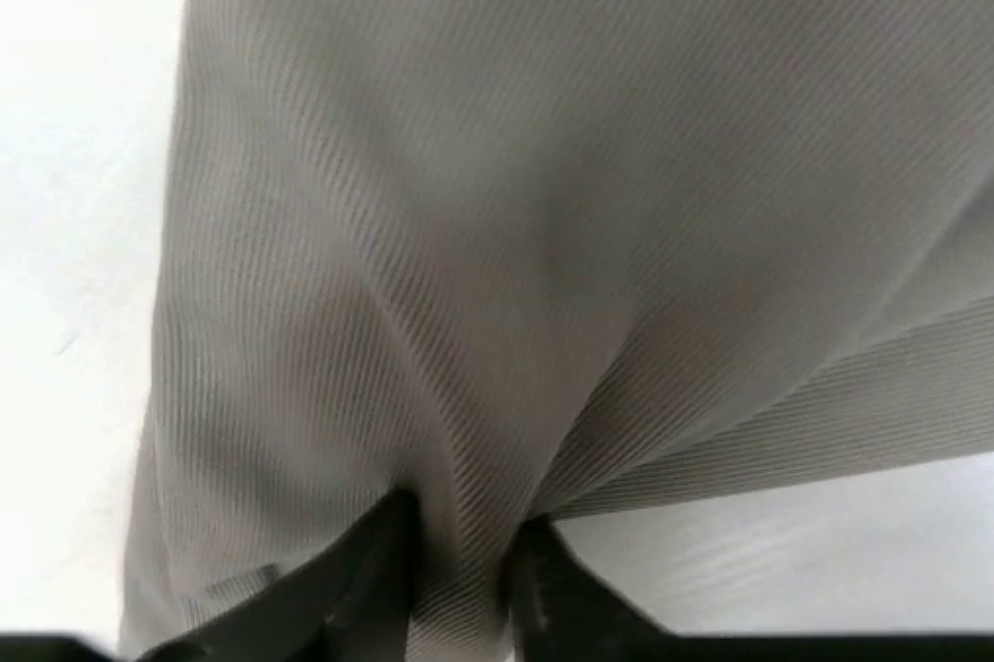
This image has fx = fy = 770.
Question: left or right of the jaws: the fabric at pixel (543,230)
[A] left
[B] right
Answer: B

